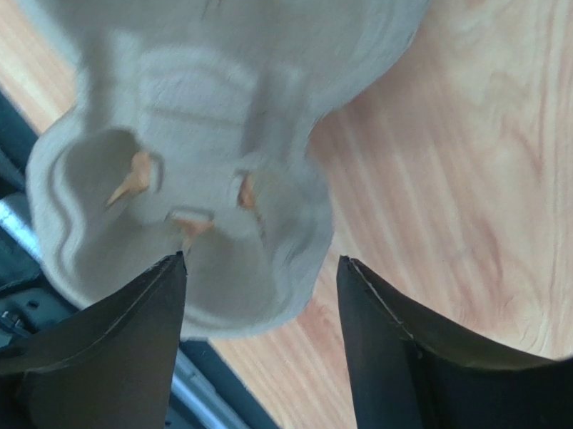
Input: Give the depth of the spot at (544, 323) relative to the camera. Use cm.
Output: It's 26.4 cm away.
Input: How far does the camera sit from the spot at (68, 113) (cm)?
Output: Roughly 13.5 cm from the viewpoint.
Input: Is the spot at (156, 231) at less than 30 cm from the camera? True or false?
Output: true
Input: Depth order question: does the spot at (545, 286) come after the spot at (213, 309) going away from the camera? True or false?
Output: true
